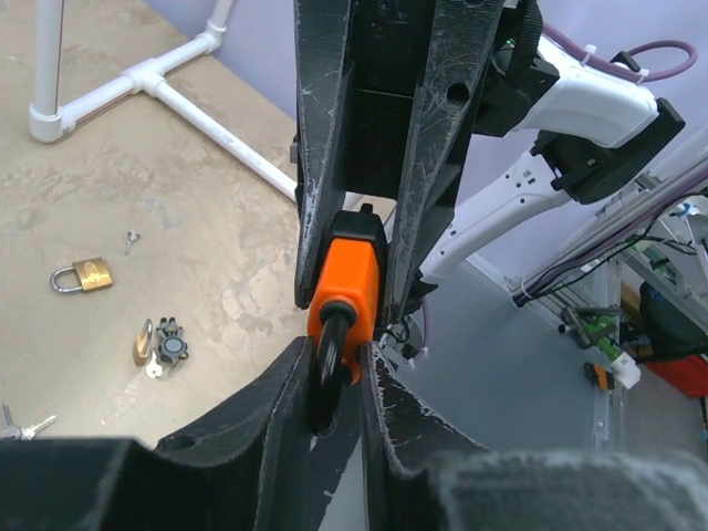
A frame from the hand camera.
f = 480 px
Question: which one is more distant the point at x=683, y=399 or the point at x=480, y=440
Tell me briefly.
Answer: The point at x=683, y=399.

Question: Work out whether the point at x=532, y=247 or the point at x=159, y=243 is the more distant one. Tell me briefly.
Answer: I'd go with the point at x=532, y=247.

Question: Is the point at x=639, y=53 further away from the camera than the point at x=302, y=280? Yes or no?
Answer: Yes

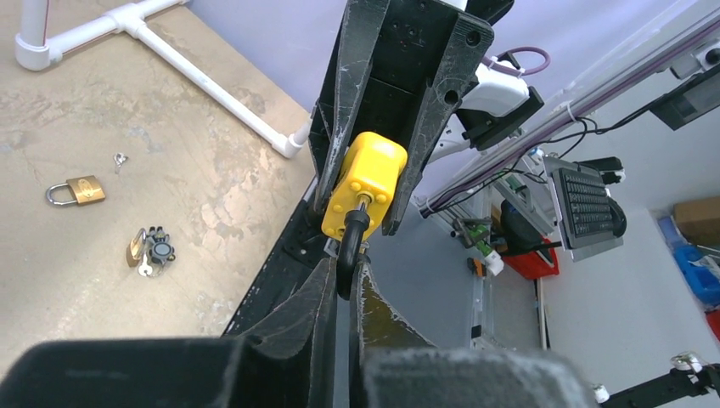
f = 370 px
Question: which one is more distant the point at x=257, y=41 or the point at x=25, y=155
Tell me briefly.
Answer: The point at x=257, y=41.

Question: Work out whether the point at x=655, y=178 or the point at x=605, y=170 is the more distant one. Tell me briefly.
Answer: I'd go with the point at x=655, y=178.

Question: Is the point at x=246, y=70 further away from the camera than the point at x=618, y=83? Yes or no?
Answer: Yes

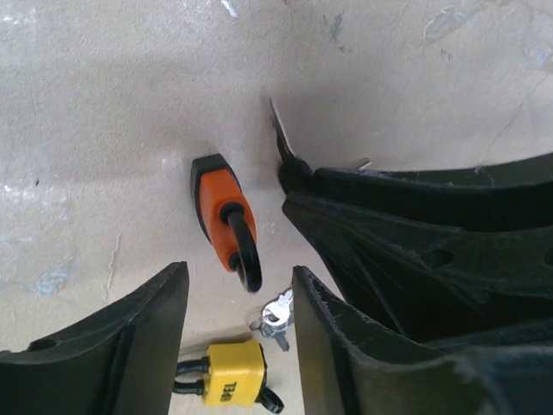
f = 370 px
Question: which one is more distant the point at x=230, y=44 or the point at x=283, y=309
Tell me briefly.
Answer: The point at x=283, y=309.

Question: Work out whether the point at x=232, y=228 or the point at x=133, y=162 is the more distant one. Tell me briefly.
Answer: I'd go with the point at x=133, y=162.

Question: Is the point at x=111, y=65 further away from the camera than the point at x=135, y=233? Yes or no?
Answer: No

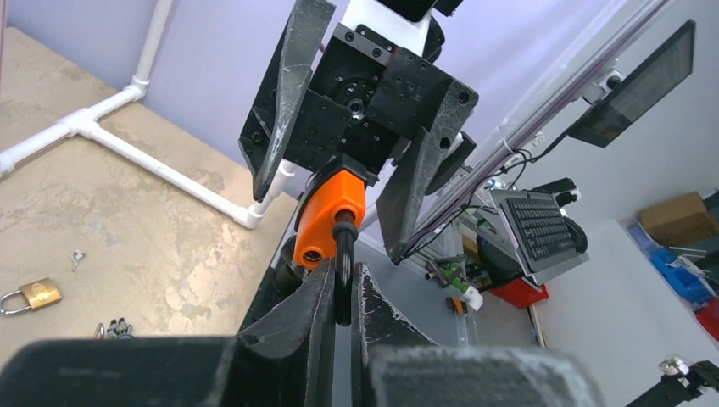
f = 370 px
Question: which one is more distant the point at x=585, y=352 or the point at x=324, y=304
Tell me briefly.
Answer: The point at x=585, y=352.

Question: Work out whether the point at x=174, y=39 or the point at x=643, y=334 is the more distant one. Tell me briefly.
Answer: I'd go with the point at x=643, y=334.

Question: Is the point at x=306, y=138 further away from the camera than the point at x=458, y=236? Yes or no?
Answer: No

